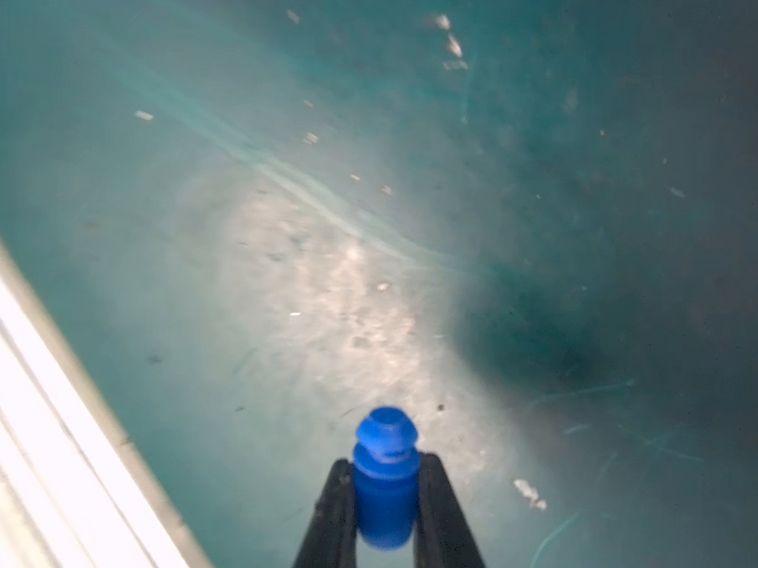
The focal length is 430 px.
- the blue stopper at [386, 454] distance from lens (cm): 8
